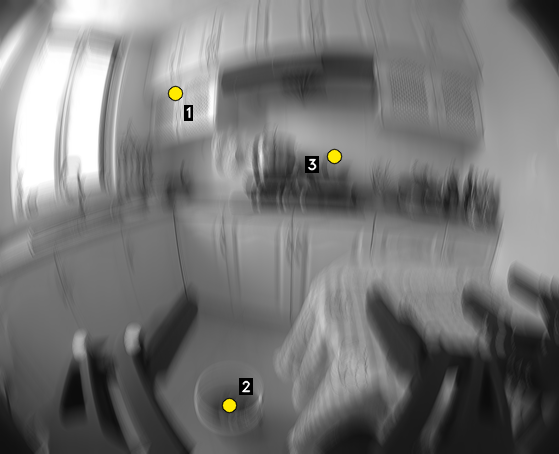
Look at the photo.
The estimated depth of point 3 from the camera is one hundred forty-nine centimetres.
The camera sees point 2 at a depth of sixty-seven centimetres.
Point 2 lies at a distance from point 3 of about one hundred sixty-five centimetres.
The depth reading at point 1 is one hundred thirty-nine centimetres.
